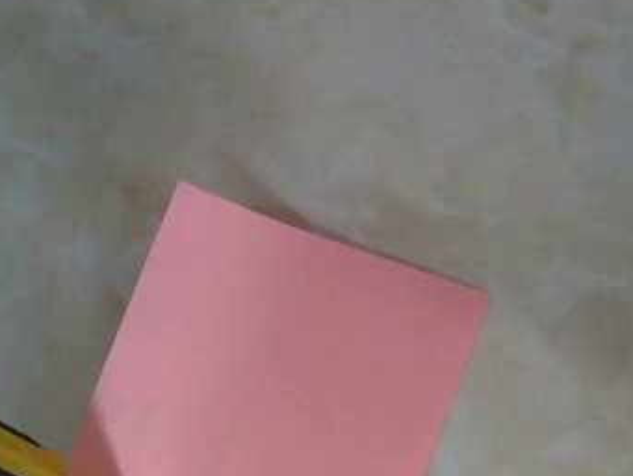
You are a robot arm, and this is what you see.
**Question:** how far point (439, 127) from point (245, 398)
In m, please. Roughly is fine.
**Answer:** roughly 0.10 m

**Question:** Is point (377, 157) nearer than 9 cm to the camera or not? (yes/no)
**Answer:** No

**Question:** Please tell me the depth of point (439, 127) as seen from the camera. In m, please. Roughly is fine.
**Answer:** That's 0.22 m.

